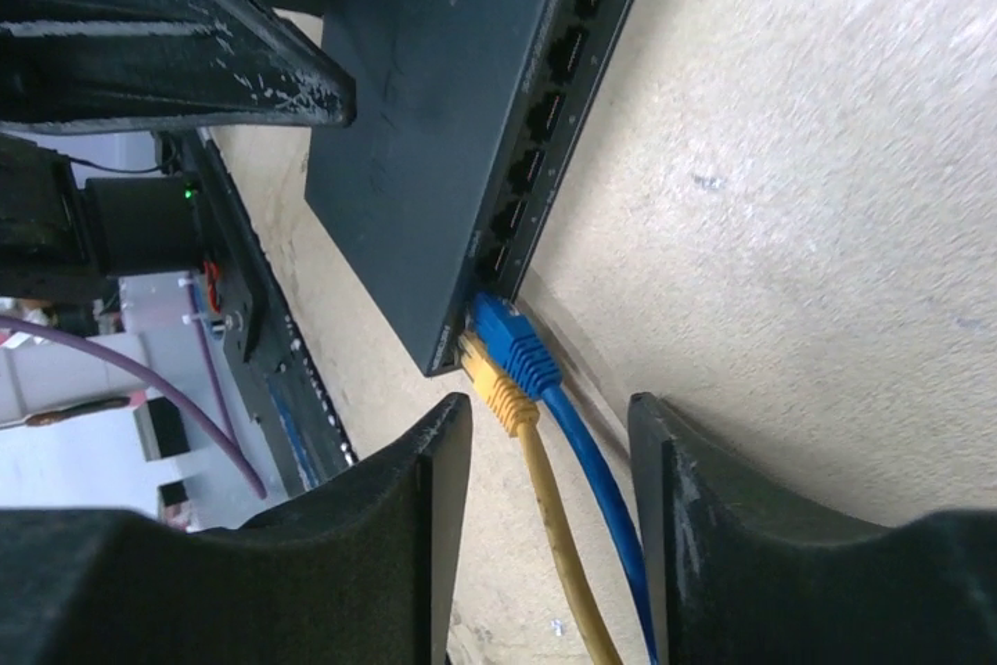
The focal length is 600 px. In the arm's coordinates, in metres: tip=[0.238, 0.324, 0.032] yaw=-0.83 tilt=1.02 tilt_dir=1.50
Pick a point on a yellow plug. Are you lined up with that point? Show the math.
Yellow plug: pixel (514, 409)
Spot straight below the gripper: (579, 438)
Gap right in the picture ≈ -0.019 m
Gap up in the picture ≈ 0.006 m
Picture right, in the arm's axes = (cos(yaw), sin(yaw)) = (cos(-0.83), sin(-0.83)) = (0.675, -0.738)
Picture up, in the arm's axes = (-sin(yaw), cos(yaw)) = (0.738, 0.675)
Move = gap right × picture right + gap up × picture up = -0.019 × (0.675, -0.738) + 0.006 × (0.738, 0.675) = (-0.008, 0.018) m
Goal = tip + move = (0.238, 0.324) + (-0.008, 0.018) = (0.230, 0.342) m
Distance to move = √((-0.008)² + 0.018²) = 0.01970 m
Lined up (within 0.02 m)? 0.01970 < 0.02, so yes
